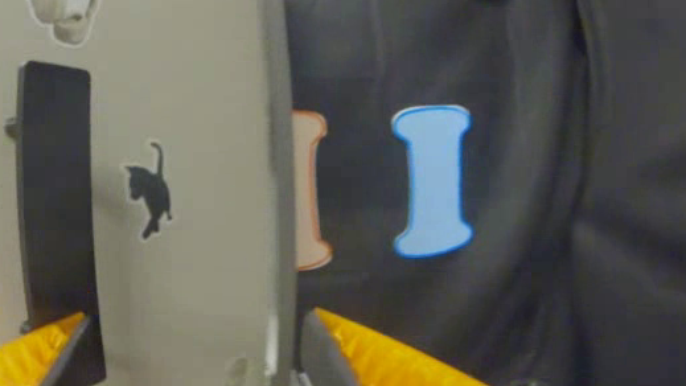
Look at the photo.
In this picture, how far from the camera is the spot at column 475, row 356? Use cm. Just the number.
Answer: 87.1
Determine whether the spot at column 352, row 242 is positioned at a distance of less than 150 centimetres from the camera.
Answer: Yes.
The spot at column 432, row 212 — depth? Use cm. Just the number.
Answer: 78.6
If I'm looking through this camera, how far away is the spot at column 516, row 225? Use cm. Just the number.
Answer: 83.1
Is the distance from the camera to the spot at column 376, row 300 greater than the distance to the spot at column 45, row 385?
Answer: Yes.
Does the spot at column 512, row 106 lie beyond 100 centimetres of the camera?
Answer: No.
